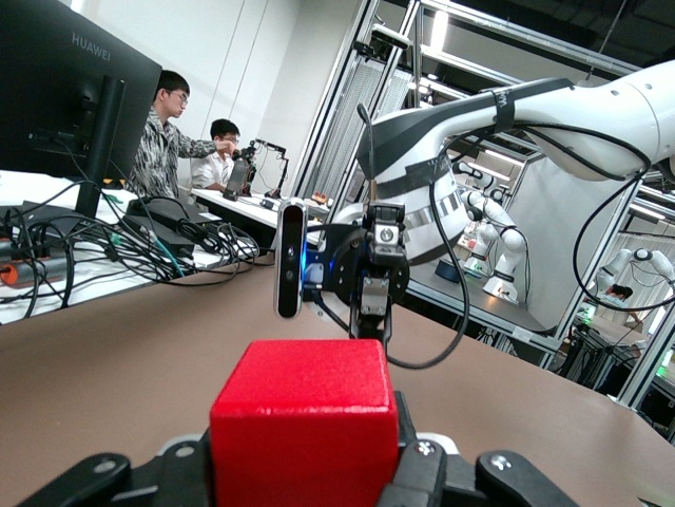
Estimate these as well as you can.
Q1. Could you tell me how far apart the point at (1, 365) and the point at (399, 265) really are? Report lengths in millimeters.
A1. 430 mm

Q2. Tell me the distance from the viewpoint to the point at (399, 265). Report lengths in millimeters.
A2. 390 mm

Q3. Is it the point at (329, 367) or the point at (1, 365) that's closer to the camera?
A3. the point at (329, 367)

